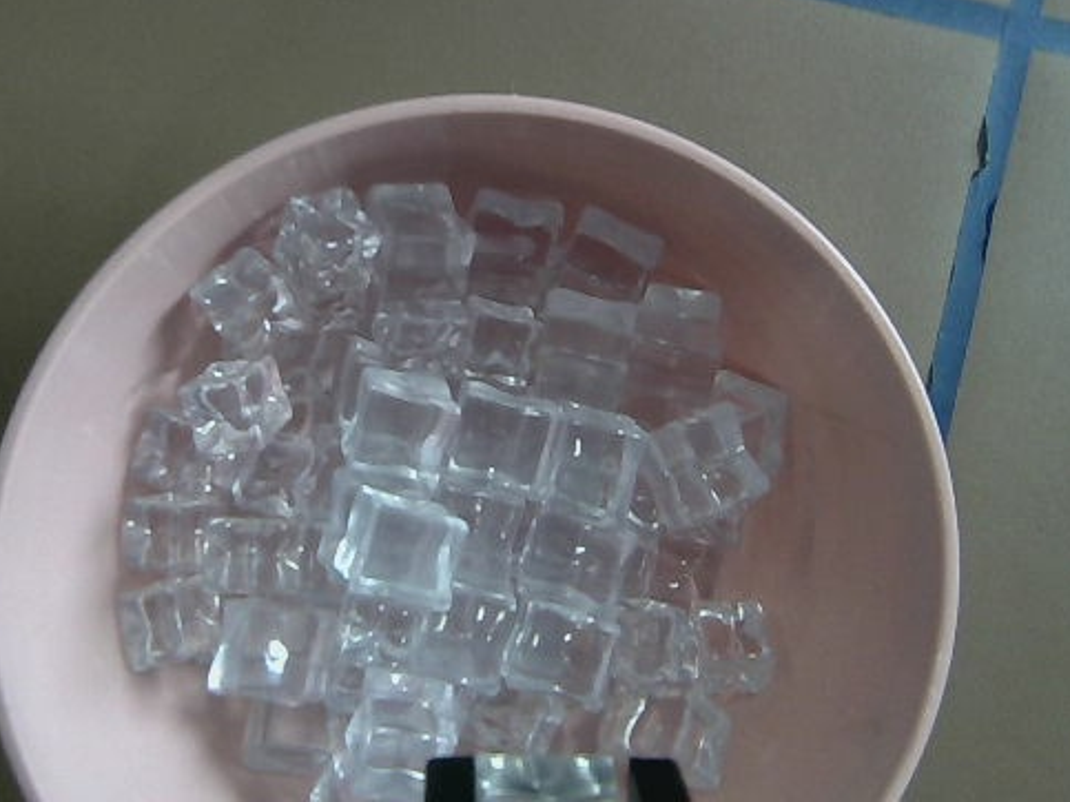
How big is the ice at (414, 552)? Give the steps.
Physical size ≈ 2.8 cm
Endpoints: (344, 535), (456, 563)
Apparent size = √((456 - 344)² + (563 - 535)²) = 115 px
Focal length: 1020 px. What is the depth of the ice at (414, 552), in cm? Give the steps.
Distance = focal length × physical size / apparent size = 1020 × 2.8 / 115 = 24.8 cm
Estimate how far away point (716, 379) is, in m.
0.26
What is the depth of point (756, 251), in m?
0.23
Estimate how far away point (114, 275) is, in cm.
20.0
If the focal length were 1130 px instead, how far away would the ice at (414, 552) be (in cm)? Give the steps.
Distance = focal length × physical size / apparent size = 1130 × 2.8 / 115 = 27.5 cm
